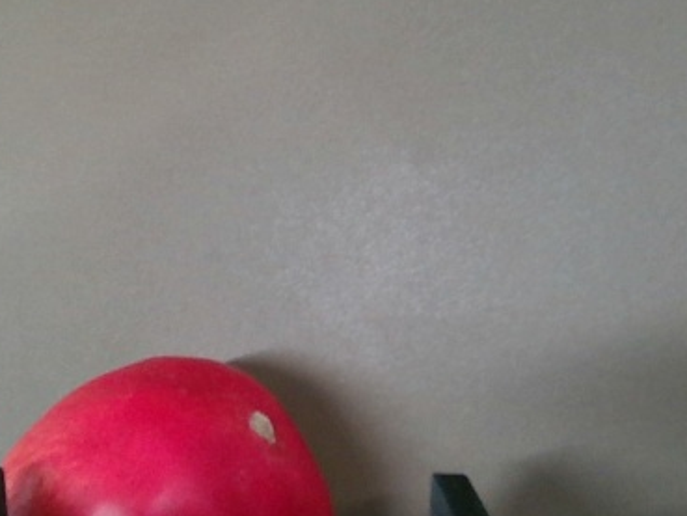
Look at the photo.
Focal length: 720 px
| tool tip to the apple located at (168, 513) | 2.4 centimetres. |
